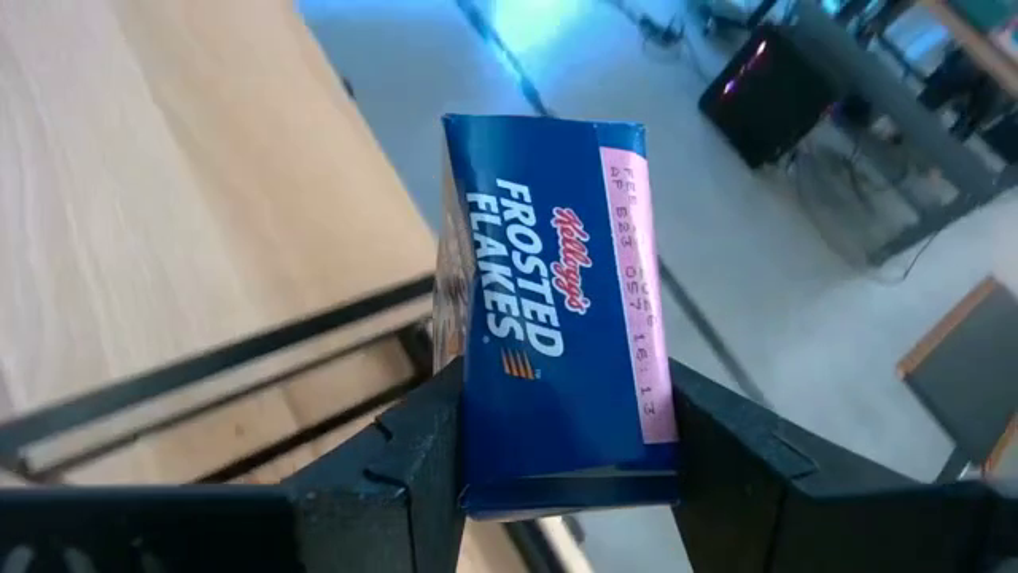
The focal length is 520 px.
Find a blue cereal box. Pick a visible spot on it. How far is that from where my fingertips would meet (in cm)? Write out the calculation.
Where the fingertips would meet: pixel (569, 374), depth ≈ 10.9 cm
Blue cereal box: pixel (549, 292), depth ≈ 8.8 cm
Forward = object depth - fingertip depth = 8.8 - 10.9 = -2.1 cm
Right of the fingertips ≈ -0.5 cm
Down from the fingertips ≈ -1.8 cm
Distance = √(forward² + right² + down²) = √((-2.1)² + (-0.5)² + (-1.8)²) = 2.8 cm
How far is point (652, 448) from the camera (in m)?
0.083
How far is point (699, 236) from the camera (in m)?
2.118
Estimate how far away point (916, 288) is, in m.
2.616
